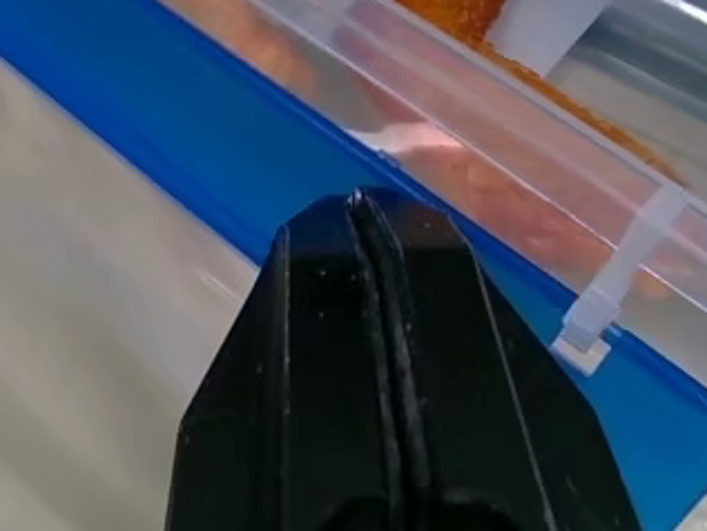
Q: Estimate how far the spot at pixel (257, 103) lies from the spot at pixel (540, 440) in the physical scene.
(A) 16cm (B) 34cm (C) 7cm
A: C
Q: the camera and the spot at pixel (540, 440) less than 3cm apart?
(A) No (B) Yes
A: A
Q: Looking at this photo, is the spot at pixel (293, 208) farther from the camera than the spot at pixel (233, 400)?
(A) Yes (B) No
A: A
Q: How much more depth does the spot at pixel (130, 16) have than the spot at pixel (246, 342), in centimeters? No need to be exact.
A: 6cm
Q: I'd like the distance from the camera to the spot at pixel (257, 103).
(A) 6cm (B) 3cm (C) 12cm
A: C
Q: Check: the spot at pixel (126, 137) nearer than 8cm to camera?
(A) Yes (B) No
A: B
